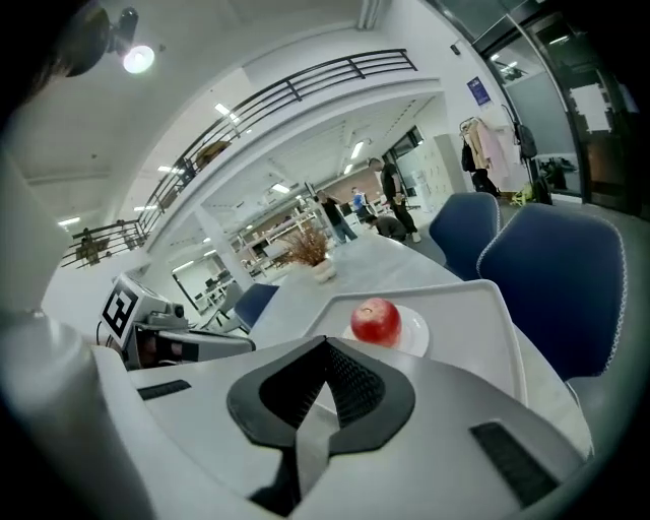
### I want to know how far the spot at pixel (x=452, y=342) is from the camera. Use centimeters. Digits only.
17.4

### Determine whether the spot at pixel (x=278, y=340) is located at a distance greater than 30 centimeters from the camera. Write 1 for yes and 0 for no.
1

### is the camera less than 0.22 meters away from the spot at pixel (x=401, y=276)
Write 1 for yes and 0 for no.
0

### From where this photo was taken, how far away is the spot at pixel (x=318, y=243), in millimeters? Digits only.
574

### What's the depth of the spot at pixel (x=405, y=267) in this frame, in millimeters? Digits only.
438

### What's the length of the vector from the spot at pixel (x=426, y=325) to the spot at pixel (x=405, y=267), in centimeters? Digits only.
24.2

